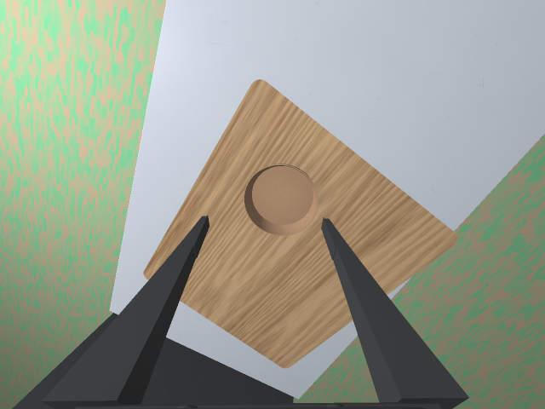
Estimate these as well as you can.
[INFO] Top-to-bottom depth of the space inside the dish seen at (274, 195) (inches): 1.1
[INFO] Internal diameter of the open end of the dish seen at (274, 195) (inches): 4.3
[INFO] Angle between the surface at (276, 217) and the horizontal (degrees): 0
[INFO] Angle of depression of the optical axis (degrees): 69
